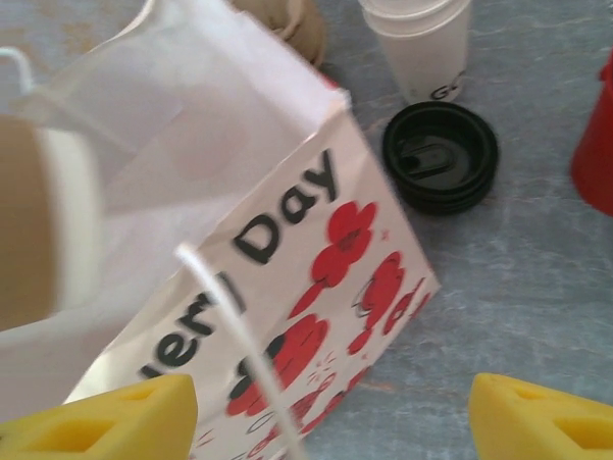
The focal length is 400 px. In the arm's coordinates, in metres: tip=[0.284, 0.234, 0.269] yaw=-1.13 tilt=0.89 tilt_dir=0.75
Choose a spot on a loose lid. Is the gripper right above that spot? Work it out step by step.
Loose lid: pixel (441, 155)
Where the gripper would land: (443, 397)
Offset right in the picture ≈ 0.023 m
Offset up in the picture ≈ 0.188 m
Picture right, in the arm's axes = (cos(yaw), sin(yaw)) = (cos(-1.13), sin(-1.13)) = (0.427, -0.904)
Picture up, in the arm's axes = (-sin(yaw), cos(yaw)) = (0.904, 0.427)
Move = offset right × picture right + offset up × picture up = 0.023 × (0.427, -0.904) + 0.188 × (0.904, 0.427) = (0.180, 0.059) m
Target = tip + move = (0.284, 0.234) + (0.180, 0.059) = (0.464, 0.293) m
Distance to move = √(0.180² + 0.059²) = 0.189 m
Lined up (within 0.02 m)? 0.189 ≥ 0.02, so no
